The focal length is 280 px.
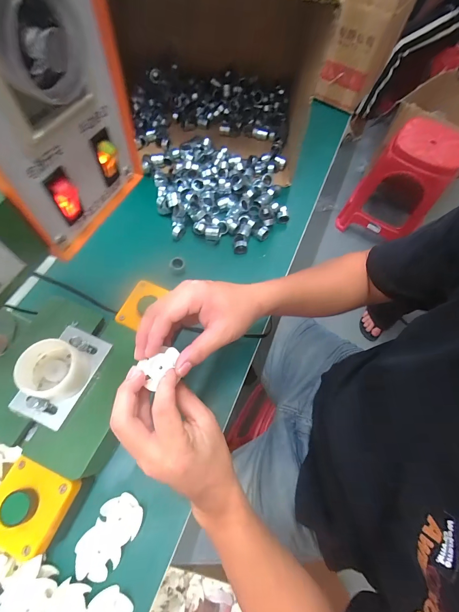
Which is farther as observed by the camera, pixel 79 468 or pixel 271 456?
pixel 271 456

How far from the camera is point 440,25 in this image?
1.465 meters

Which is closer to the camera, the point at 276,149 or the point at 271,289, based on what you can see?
the point at 271,289

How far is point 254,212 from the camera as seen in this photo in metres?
0.508

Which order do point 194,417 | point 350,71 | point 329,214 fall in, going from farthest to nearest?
point 329,214 → point 350,71 → point 194,417

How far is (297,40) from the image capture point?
2.660ft

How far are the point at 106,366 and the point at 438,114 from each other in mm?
1768

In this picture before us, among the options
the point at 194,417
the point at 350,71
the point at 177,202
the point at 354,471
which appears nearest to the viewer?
the point at 194,417

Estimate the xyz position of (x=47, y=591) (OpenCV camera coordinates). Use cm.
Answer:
(-17.2, 27.0, 26.3)

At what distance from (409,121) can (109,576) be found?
5.613ft

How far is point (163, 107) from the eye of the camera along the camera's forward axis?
0.598m

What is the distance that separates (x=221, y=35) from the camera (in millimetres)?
714

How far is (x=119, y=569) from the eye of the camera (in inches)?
11.36

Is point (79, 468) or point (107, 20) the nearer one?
point (107, 20)

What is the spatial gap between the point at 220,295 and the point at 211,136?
0.464m

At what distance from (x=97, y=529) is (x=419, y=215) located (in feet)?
4.830

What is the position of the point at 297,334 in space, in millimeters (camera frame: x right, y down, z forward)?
(145, 60, 594)

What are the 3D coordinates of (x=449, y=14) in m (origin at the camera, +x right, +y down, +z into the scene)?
(1.142, -1.510, 1.442)

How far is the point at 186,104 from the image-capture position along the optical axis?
587mm

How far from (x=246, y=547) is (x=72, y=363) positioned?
0.800ft

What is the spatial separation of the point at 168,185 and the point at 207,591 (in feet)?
2.766

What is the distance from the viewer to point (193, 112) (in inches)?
23.58

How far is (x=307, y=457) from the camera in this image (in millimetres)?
431
